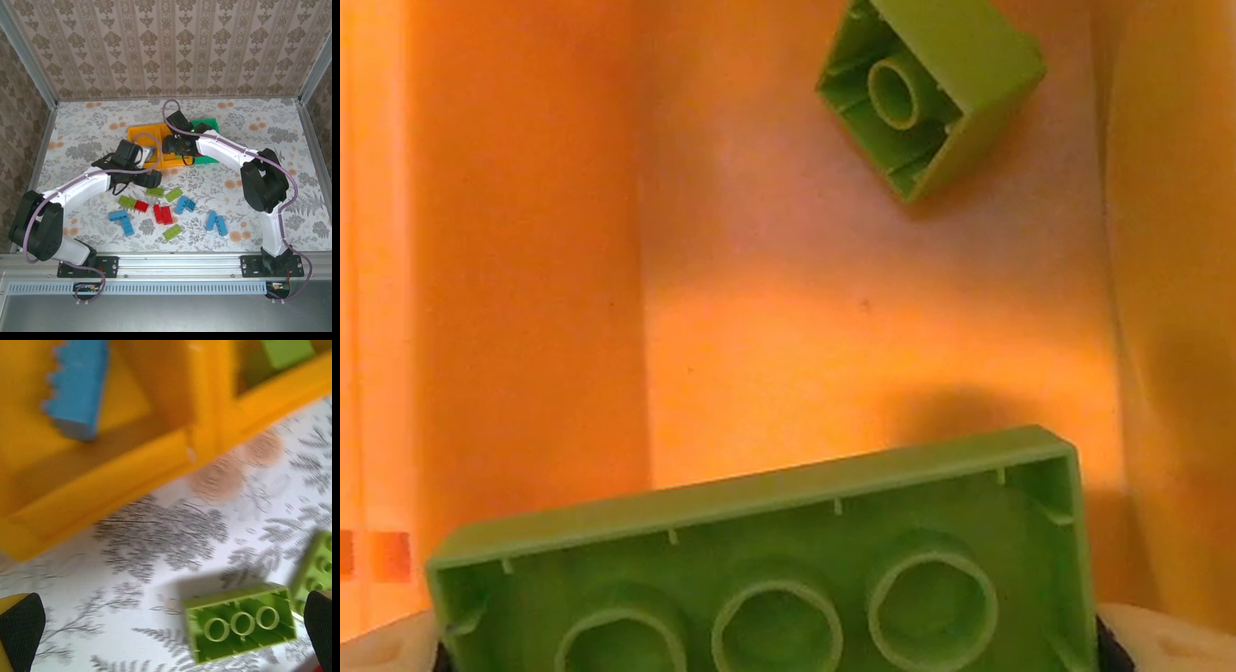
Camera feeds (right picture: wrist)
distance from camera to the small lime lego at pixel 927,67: 14 cm
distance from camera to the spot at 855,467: 8 cm
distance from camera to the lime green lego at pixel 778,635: 8 cm
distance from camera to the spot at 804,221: 18 cm
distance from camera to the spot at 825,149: 18 cm
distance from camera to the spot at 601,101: 17 cm
